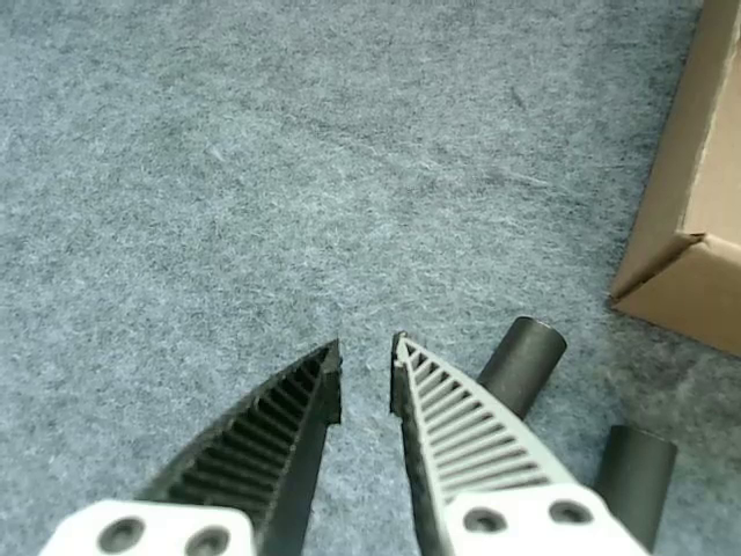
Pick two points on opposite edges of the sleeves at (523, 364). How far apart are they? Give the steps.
Physical size ≈ 1.7 cm
Endpoints: (497, 348), (547, 379)
Size in pixels = sqrt((547 - 497)^2 + (379 - 348)^2) = 59 px
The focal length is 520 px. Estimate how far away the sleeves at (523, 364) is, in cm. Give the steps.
Depth = focal length * physical size / size in pixels = 520 * 1.7 / 59 = 15.0 cm
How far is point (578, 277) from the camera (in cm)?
17.9
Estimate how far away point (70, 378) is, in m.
0.18
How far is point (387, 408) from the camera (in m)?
0.17
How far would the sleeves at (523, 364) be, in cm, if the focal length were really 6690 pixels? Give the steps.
Depth = focal length * physical size / size in pixels = 6690 * 1.7 / 59 = 192.8 cm
